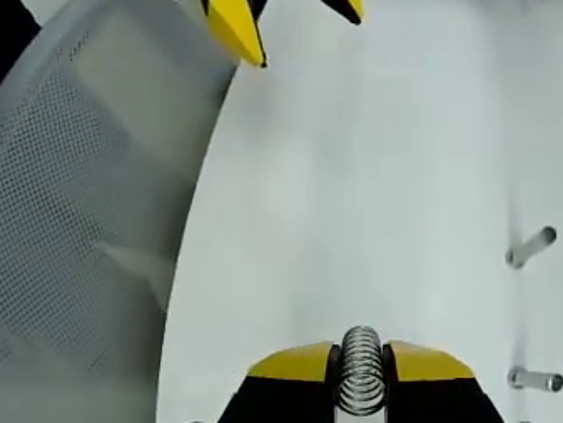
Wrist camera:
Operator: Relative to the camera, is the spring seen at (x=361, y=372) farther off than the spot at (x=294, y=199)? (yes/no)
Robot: No.
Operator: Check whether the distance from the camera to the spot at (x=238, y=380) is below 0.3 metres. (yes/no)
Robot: Yes.
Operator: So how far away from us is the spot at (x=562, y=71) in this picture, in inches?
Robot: Approximately 10.8 inches.
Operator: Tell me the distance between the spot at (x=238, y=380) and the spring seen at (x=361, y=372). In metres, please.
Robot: Approximately 0.158 metres.
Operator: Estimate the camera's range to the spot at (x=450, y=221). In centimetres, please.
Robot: Approximately 24.7 centimetres.
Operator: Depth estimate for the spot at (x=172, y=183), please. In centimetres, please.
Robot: Approximately 35.4 centimetres.
